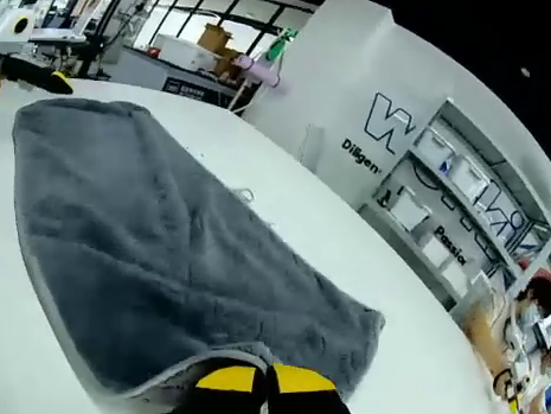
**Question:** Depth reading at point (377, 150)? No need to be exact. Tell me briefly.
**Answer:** It's roughly 86 in from the lens.

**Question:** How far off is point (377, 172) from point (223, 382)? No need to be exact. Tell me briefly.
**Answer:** About 93 in apart.

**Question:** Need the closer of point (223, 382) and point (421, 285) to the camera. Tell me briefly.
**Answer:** Point (223, 382), it seems.

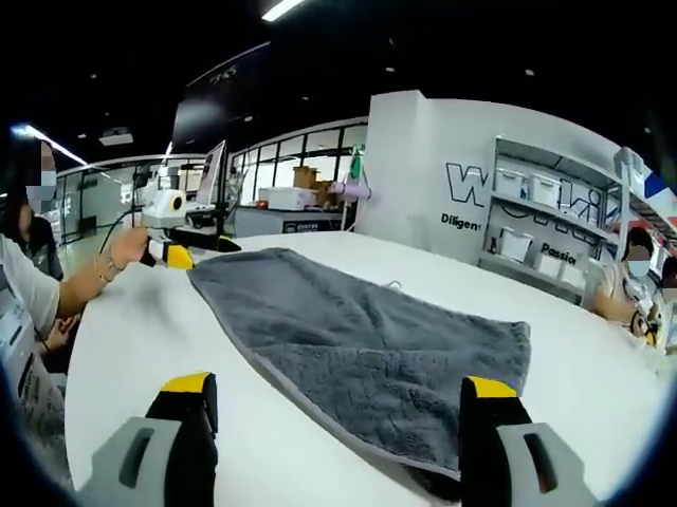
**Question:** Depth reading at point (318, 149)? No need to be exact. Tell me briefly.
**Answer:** It's roughly 139 in from the lens.

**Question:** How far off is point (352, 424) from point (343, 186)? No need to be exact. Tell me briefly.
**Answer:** About 99 in apart.

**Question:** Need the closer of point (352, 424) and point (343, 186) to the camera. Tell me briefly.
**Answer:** Point (352, 424), it seems.

